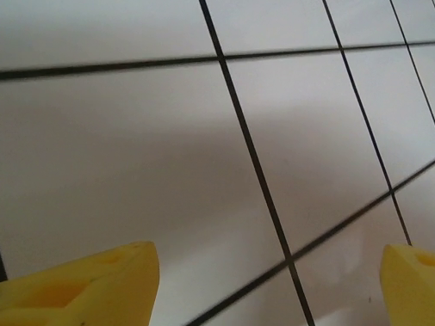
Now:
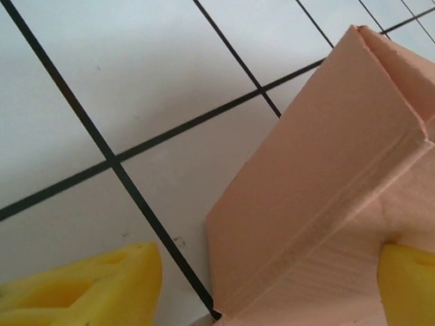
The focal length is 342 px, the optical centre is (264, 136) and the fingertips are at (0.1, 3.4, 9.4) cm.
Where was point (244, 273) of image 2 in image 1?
out of view
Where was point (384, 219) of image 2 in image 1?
out of view
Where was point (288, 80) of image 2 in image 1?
[410, 182]
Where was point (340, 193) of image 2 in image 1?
out of view
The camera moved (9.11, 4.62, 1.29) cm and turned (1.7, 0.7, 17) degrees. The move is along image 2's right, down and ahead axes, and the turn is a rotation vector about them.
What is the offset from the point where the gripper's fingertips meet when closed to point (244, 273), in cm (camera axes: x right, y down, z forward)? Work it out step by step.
Same point in image 1: out of view, so can't triangulate
Depth ≈ 10.7 cm
Right of the camera = (x - centre x) * depth / focal length = (244 - 264) * 10.7 / 342 = -0.6 cm
Down from the camera = (y - centre y) * depth / focal length = (273 - 136) * 10.7 / 342 = 4.3 cm
Offset = (right, down, depth) - fingertips = (-0.6, 4.3, 10.7) - (0.1, 3.4, 9.4) = (-0.7, 0.9, 1.3) cm
Between the fingers? maybe
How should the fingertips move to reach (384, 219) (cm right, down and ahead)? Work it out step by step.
Same point in image 1: out of view, so can't triangulate
Depth ≈ 8.0 cm
Right of the camera = (x - centre x) * depth / focal length = (384 - 264) * 8.0 / 342 = 2.8 cm
Down from the camera = (y - centre y) * depth / focal length = (219 - 136) * 8.0 / 342 = 1.9 cm
Offset = (right, down, depth) - fingertips = (2.8, 1.9, 8.0) - (0.1, 3.4, 9.4) = (2.7, -1.5, -1.4) cm
Between the fingers? no
